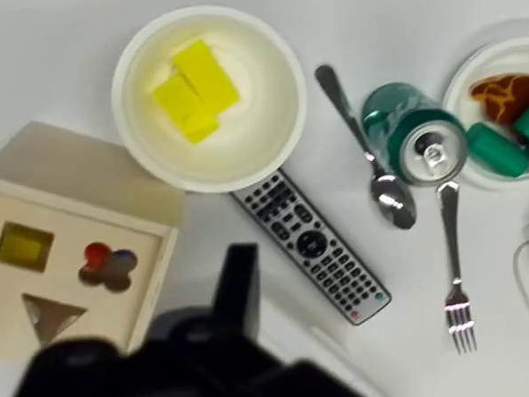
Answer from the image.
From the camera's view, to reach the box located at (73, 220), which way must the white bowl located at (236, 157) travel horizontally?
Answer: Left.
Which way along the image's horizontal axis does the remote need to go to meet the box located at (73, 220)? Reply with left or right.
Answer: Left.
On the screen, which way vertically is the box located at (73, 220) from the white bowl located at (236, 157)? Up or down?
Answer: Down.
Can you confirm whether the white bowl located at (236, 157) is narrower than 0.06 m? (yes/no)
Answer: No.
